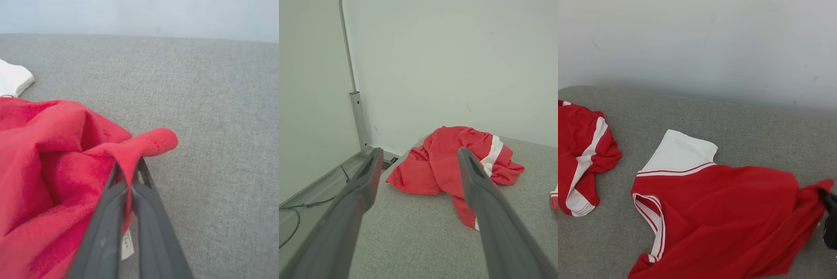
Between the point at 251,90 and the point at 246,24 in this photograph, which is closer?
the point at 251,90

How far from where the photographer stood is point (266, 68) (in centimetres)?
20.9

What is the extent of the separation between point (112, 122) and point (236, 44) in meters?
0.200

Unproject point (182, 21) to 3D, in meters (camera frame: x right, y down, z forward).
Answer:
(0.086, -0.238, 0.379)

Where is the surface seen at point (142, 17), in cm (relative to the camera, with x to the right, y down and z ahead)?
(0.6, -25.9, 39.8)

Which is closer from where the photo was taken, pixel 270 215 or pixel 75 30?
pixel 270 215

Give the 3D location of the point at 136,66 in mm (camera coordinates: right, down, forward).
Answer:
(-4, -92, 237)

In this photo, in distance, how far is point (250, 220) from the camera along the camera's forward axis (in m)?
0.133

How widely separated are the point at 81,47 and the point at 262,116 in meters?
0.259

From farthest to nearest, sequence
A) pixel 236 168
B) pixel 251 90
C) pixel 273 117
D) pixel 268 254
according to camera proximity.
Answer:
1. pixel 251 90
2. pixel 273 117
3. pixel 236 168
4. pixel 268 254

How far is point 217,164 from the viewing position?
15.5 centimetres

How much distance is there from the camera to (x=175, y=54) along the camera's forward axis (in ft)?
0.800

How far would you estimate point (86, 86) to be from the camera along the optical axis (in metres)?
0.225

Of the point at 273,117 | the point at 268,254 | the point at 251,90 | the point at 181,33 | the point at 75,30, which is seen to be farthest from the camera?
the point at 75,30

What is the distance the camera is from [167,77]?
8.56 inches

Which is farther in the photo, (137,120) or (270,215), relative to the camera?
(137,120)

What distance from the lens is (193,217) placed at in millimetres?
138

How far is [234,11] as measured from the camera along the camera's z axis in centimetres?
33.8

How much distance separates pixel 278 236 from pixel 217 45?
227 mm

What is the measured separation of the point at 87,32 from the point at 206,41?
0.331 meters

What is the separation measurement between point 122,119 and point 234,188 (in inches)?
4.52

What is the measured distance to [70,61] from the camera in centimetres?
26.1

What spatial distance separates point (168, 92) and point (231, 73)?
75 millimetres
